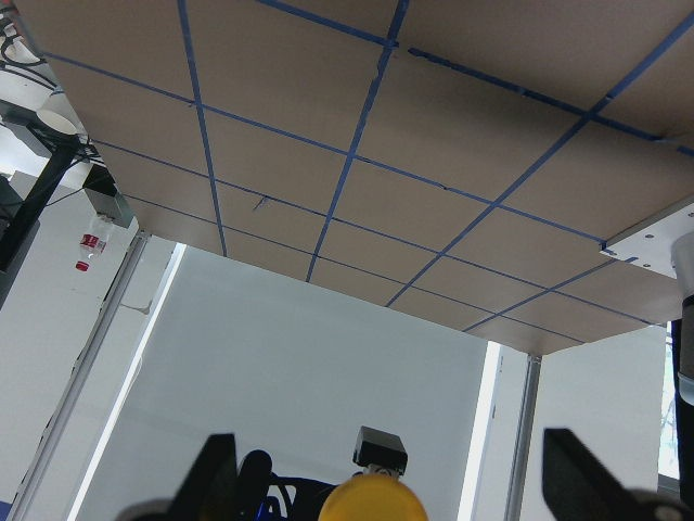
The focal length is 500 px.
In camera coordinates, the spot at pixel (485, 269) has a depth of 1.034 m.
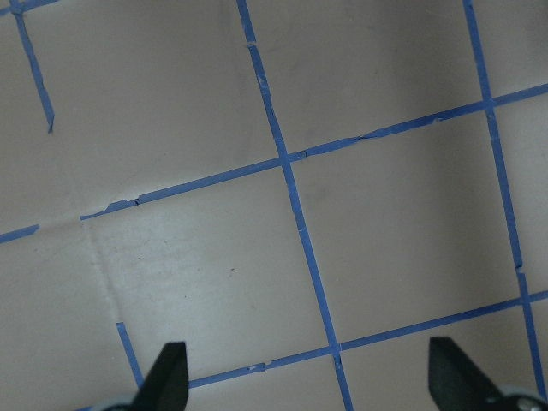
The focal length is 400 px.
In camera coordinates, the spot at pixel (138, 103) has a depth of 0.452 m.
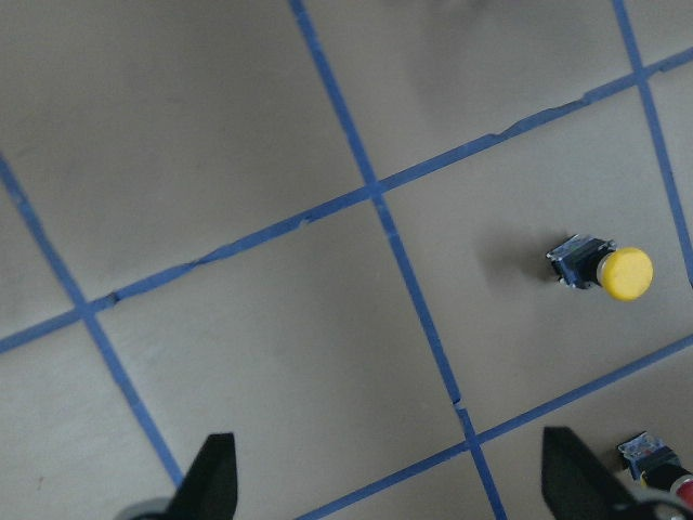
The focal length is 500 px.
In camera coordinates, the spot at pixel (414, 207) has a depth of 0.401 m.
